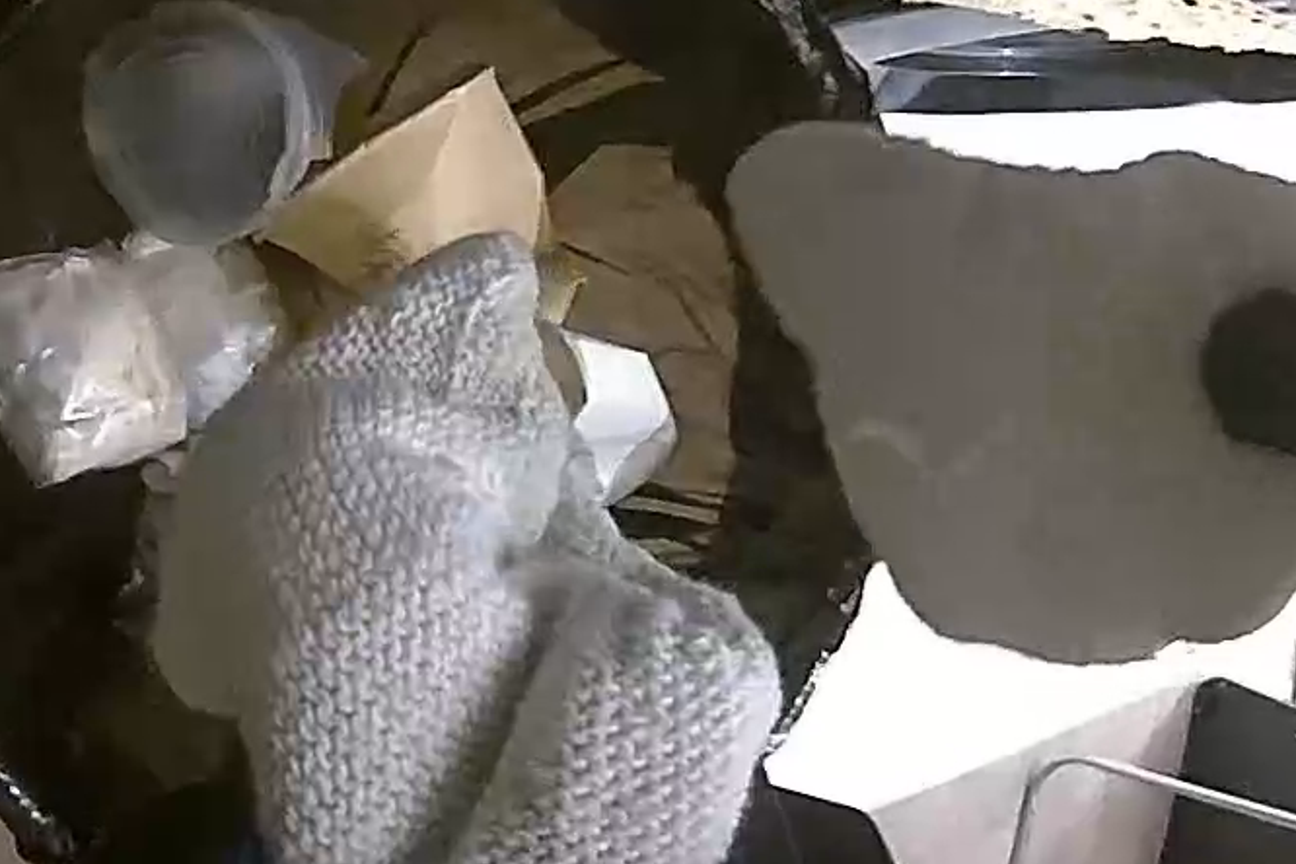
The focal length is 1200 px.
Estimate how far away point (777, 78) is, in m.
0.269
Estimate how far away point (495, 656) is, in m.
0.093
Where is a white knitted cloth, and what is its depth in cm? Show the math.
Pixel: (503, 734)
Edge pixels: (259, 824), (772, 666)
Size in the image = sqrt((772 - 259)**2 + (824 - 666)**2) = 537 px
Physical size ~ 4.3 cm
Depth = focal length * physical size / size in the image = 1200 * 4.3 / 537 = 9.6 cm
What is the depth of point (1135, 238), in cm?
12.3
